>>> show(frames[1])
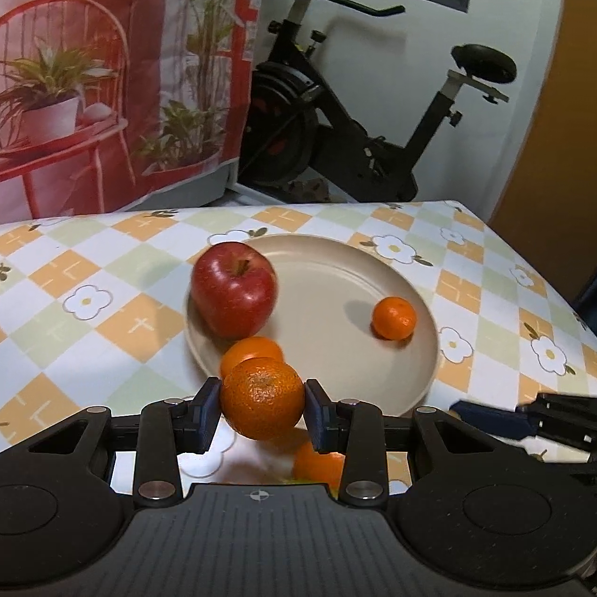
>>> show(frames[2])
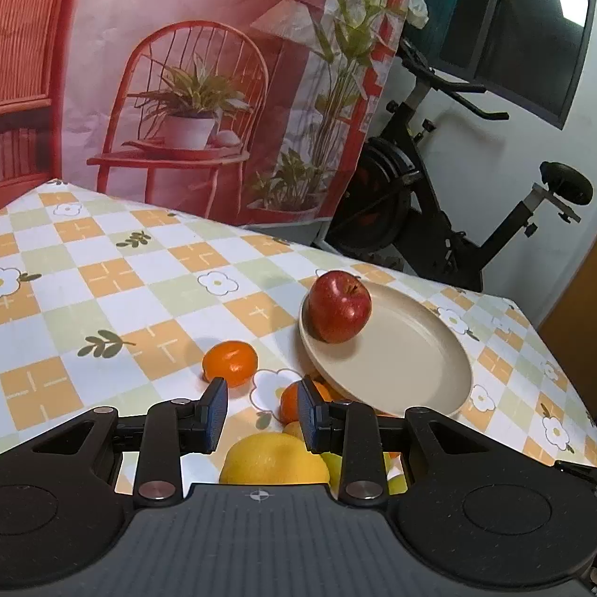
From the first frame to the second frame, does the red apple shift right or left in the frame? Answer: right
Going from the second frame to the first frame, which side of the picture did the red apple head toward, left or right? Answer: left
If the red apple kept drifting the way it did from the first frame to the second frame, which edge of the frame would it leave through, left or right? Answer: right
